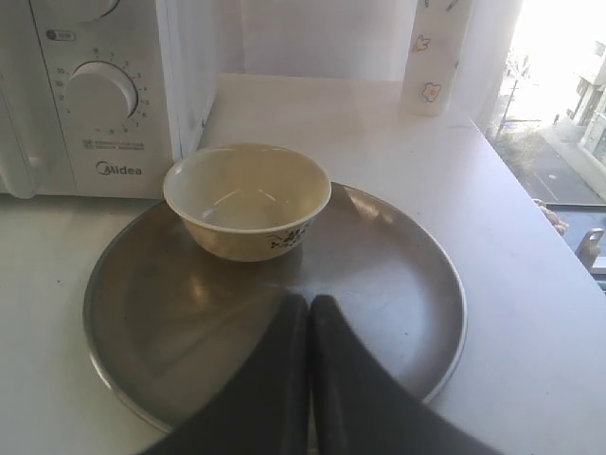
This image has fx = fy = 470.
**Question:** What is the depth value of point (452,124)?
**Answer:** 61.1 centimeters

**Question:** Camera distance of point (208,49)?
**Answer:** 53.8 centimeters

**Question:** farther from camera: point (479,63) than point (511,353)?
**Answer:** yes

**Question:** what is distance of point (372,347) to the camera
**Answer:** 29.3 centimeters

**Question:** Find the depth of point (506,340).
**Answer:** 31.3 centimeters

**Question:** Point (509,394) closer than 10 centimeters to the lens?
**Answer:** no

